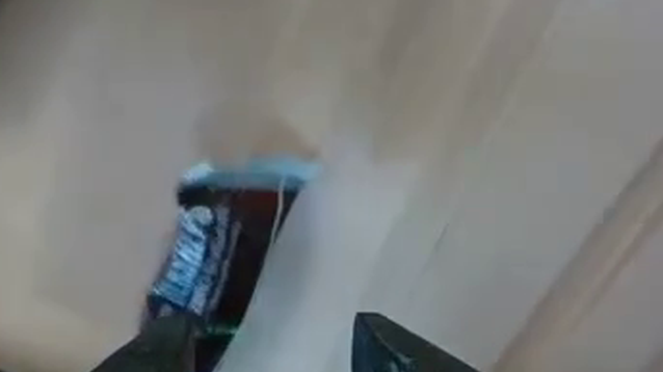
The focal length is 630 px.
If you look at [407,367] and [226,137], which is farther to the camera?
[226,137]

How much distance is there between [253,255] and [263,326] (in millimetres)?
35

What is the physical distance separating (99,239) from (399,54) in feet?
0.297

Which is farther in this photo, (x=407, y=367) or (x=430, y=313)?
(x=430, y=313)

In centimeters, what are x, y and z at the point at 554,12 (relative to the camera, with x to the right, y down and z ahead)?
(4.2, -3.3, 13.4)

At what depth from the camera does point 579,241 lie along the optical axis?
0.508ft

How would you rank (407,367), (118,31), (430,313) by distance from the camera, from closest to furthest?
(407,367), (118,31), (430,313)

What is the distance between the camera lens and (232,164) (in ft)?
0.492

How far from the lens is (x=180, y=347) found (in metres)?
0.085

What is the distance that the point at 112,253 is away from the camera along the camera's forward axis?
0.536 ft

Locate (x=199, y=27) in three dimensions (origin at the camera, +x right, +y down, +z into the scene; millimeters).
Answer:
(-29, -35, 137)

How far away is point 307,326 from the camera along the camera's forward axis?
170mm

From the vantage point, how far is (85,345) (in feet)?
0.584

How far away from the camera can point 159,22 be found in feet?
0.448

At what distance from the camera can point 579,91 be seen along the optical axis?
0.140 metres

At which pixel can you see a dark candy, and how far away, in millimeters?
[218,251], 142 millimeters

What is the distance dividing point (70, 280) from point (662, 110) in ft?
0.490

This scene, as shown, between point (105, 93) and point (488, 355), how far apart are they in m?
0.119
